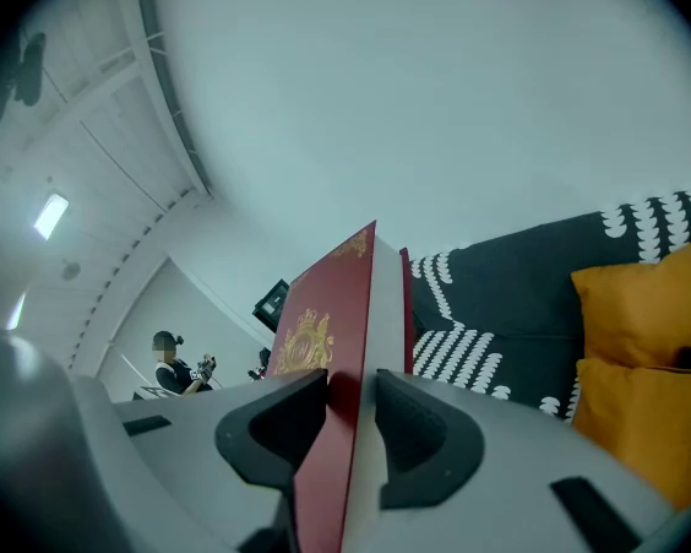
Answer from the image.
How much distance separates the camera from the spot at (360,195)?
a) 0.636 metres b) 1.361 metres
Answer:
a
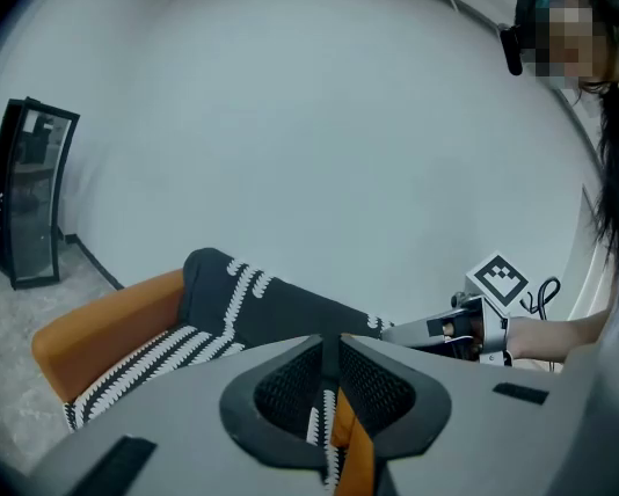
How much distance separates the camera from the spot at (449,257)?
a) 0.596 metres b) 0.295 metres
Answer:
a
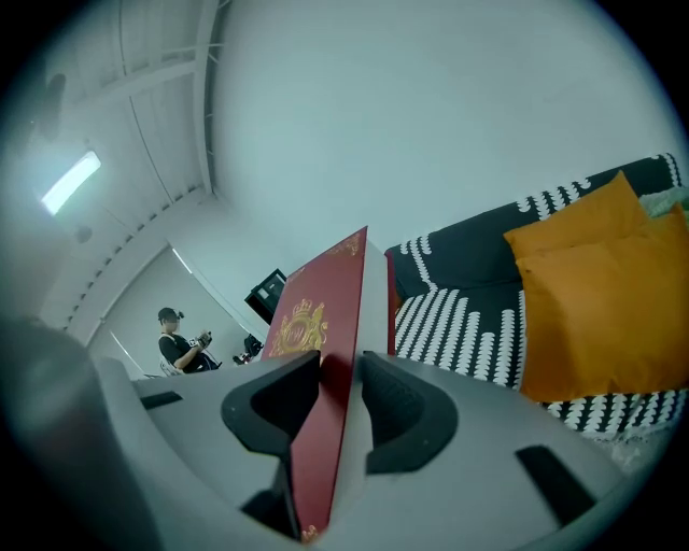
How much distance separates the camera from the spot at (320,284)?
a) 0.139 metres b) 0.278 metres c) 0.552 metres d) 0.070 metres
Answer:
a
